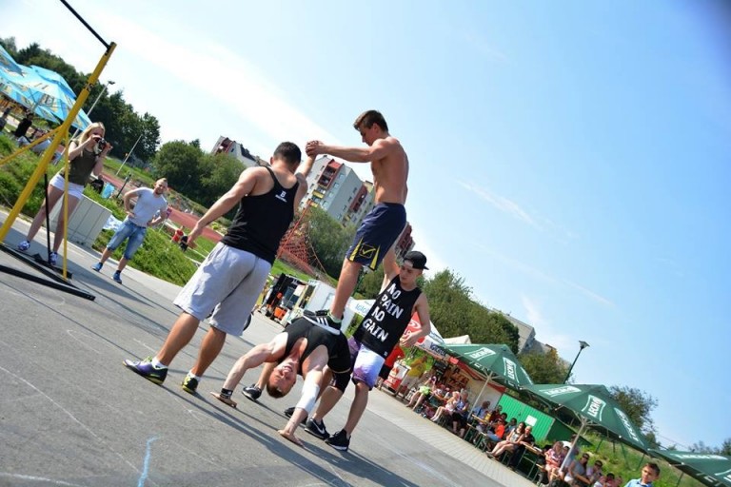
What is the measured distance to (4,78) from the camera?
2369 cm

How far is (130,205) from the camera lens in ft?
32.7

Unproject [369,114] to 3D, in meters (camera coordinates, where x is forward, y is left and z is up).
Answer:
(5.55, -0.04, 1.19)

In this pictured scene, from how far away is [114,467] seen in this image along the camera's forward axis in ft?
8.20

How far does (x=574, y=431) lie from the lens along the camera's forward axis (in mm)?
21781

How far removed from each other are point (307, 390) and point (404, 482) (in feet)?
4.90

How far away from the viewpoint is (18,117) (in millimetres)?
60344

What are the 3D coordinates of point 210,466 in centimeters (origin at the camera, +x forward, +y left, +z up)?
(306, 79, -114)

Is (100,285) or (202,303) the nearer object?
(202,303)

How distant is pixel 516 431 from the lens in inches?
718

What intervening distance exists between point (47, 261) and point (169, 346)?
4131 mm

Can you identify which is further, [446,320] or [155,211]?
[446,320]

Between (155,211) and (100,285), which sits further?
(155,211)

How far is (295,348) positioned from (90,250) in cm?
931

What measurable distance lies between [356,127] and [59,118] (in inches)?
1253

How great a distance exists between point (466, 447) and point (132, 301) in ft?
37.9

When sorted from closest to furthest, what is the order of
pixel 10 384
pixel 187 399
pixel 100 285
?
pixel 10 384 → pixel 187 399 → pixel 100 285

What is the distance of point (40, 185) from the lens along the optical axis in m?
12.7

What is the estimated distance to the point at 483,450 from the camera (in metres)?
19.4

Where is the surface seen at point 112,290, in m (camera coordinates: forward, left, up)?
(8.27, 3.48, -0.65)

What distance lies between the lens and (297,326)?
5047 mm

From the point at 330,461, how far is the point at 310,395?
55 cm

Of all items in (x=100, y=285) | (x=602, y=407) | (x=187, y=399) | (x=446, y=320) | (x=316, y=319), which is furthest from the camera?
(x=446, y=320)
